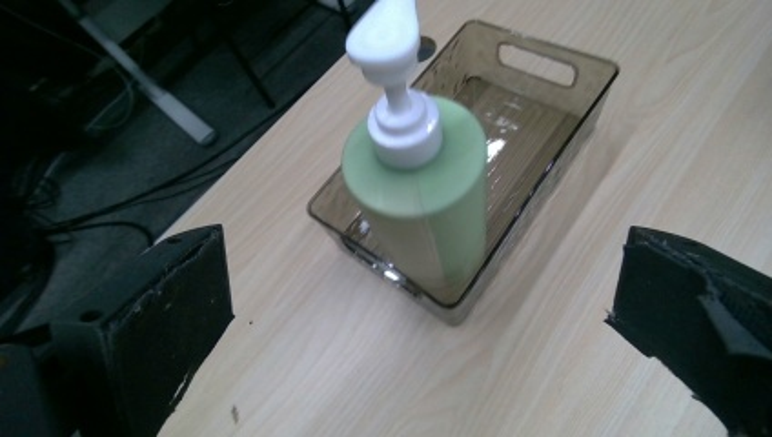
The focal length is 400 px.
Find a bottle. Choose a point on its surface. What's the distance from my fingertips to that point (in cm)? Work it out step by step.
Where the fingertips would meet: at (419, 245), depth ≈ 11.4 cm
Bottle: at (414, 150), depth ≈ 17.9 cm
Ahead = object depth - fingertip depth = 17.9 - 11.4 = 6.5 cm
Right of the fingertips ≈ 0.3 cm
Down from the fingertips ≈ -3.9 cm
Total distance = sqrt(ahead^2 + right^2 + down^2) = sqrt(6.5^2 + 0.3^2 + (-3.9)^2) = 7.6 cm
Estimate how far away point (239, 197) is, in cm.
46.4
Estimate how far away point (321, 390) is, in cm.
34.9
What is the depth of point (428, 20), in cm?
52.4
